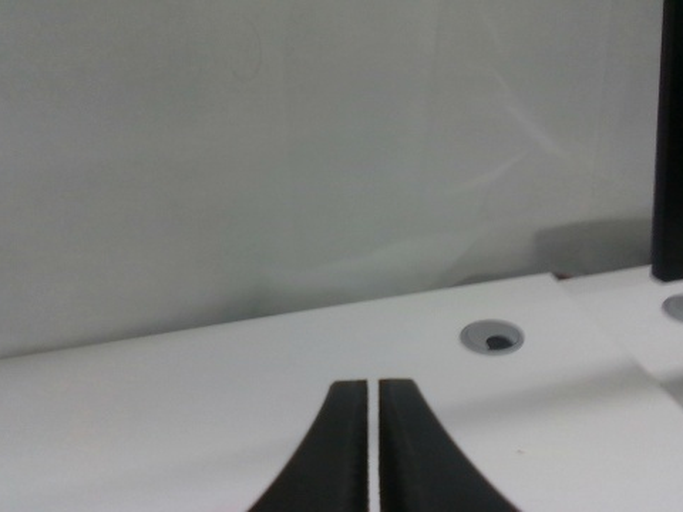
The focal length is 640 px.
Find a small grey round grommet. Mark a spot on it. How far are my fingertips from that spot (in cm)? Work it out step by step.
Where the fingertips would meet: pixel (382, 433), depth ≈ 11.9 cm
Small grey round grommet: pixel (491, 336), depth ≈ 59.0 cm
Ahead = object depth - fingertip depth = 59.0 - 11.9 = 47.1 cm
Right of the fingertips ≈ 13.0 cm
Down from the fingertips ≈ 3.8 cm
Total distance = sqrt(ahead^2 + right^2 + down^2) = sqrt(47.1^2 + 13.0^2 + 3.8^2) = 49.0 cm
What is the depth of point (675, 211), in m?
0.458
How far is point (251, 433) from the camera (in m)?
0.496
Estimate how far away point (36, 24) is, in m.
0.517
